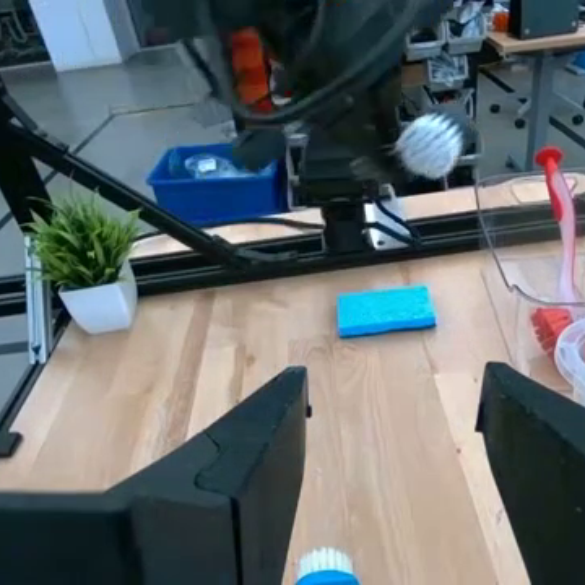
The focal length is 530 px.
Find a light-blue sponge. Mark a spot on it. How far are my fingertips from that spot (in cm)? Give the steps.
Where the fingertips would meet: pixel (389, 383), depth ≈ 10.9 cm
Light-blue sponge: pixel (395, 309), depth ≈ 57.1 cm
Forward = object depth - fingertip depth = 57.1 - 10.9 = 46.2 cm
Right of the fingertips ≈ 5.1 cm
Down from the fingertips ≈ -0.2 cm
Straight-line distance = sqrt(forward^2 + right^2 + down^2) = sqrt(46.2^2 + 5.1^2 + (-0.2)^2) = 46.5 cm
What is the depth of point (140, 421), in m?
0.500
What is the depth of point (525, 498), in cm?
8.5
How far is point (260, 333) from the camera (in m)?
0.590
